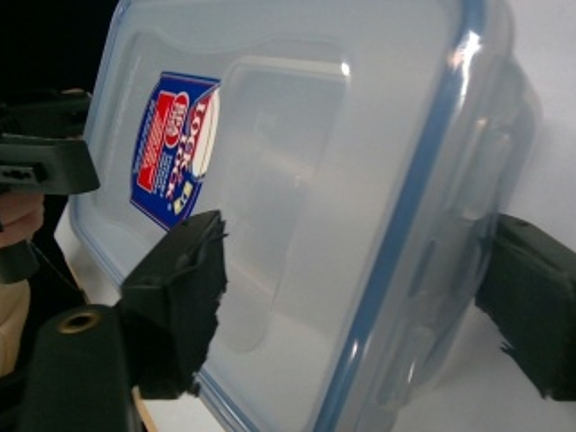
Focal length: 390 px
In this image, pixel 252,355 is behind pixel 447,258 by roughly 9.9cm.
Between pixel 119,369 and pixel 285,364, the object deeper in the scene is pixel 285,364.
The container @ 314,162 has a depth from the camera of 19.2cm.
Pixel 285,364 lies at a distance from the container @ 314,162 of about 9.6cm.
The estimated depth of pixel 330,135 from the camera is 18.8cm.
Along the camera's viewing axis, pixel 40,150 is 17.7cm out.
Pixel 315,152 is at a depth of 19.3cm.
